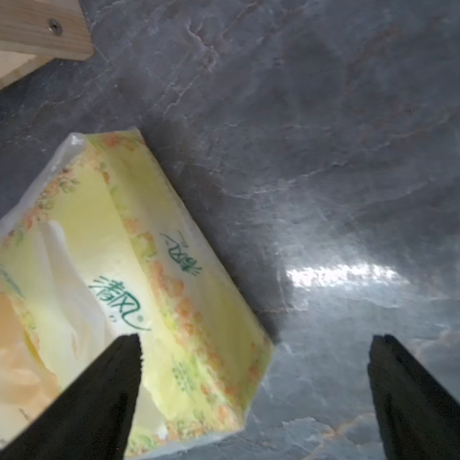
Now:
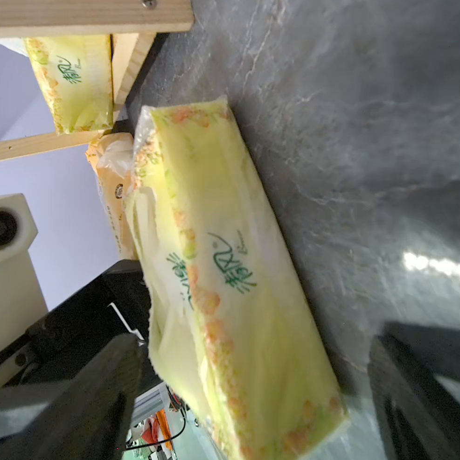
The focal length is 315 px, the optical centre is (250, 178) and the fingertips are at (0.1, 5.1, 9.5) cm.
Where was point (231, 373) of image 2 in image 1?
[206, 336]
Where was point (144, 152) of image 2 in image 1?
[57, 181]
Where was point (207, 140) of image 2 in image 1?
[137, 161]
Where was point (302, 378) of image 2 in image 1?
[245, 329]
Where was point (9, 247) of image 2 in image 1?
out of view
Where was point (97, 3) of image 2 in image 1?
[3, 19]
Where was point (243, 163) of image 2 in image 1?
[165, 180]
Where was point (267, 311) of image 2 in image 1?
[214, 287]
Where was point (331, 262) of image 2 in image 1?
[253, 240]
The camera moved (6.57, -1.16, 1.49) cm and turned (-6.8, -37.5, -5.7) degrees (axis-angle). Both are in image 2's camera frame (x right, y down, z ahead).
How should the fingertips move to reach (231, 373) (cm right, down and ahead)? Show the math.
Same point in image 1: (206, 336)
Lens distortion: small
With the camera's turn undone = (206, 336) rotated by (6.8, 37.5, 5.7) degrees = (409, 311)
Shift in x = 409 - 231 = 178 px
Pixels from centre = 409 - 250 = 159 px
Depth = (focal length * move right - pixels from centre * move ahead) / shift = (315 * 6.57 - 159 * 1.49) / 178 = (2069.55 - 236.91) / 178 = 1832.64 / 178 = 10.3 cm
Right of the camera ≈ -0.6 cm
Down from the camera ≈ 6.0 cm
Offset = (right, down, depth) - fingertips = (-0.6, 6.0, 10.3) - (0.1, 5.1, 9.5) = (-0.7, 0.9, 0.8) cm
Between the fingers? maybe
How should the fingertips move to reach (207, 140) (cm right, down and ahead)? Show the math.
Same point in image 1: (137, 161)
Lens distortion: small
With the camera's turn undone = (137, 161) rotated by (6.8, 37.5, 5.7) degrees = (355, 122)
Shift in x = 355 - 207 = 148 px
Pixels from centre = 355 - 250 = 105 px
Depth = (focal length * move right - pixels from centre * move ahead) / shift = (315 * 6.57 - 105 * 1.49) / 148 = (2069.55 - 156.45) / 148 = 1913.1 / 148 = 12.9 cm
Right of the camera = (x - centre x) * depth / focal length = (207 - 250) * 12.9 / 315 = -1.8 cm
Down from the camera = (y - centre y) * depth / focal length = (140 - 178) * 12.9 / 315 = -1.6 cm
Offset = (right, down, depth) - fingertips = (-1.8, -1.6, 12.9) - (0.1, 5.1, 9.5) = (-1.9, -6.7, 3.4) cm
Between the fingers? no
